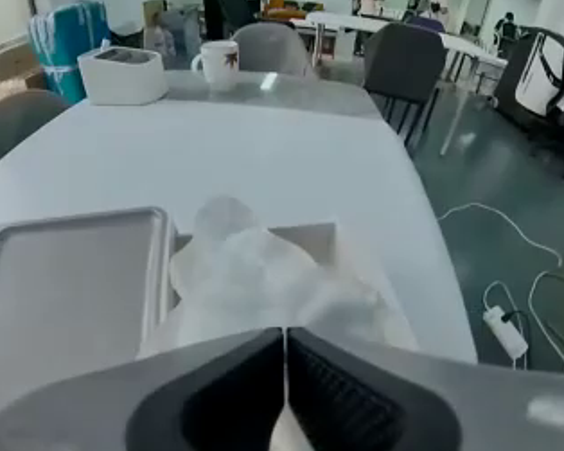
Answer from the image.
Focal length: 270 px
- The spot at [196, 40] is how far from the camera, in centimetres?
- ~353.8 centimetres.
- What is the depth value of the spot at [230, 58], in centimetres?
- ~46.2 centimetres.
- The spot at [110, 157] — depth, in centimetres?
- ~34.4 centimetres.
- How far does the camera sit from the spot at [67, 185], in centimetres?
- ~30.0 centimetres.
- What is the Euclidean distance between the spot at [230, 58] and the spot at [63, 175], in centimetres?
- ~36.4 centimetres.
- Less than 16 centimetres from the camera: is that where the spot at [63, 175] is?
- Nope.
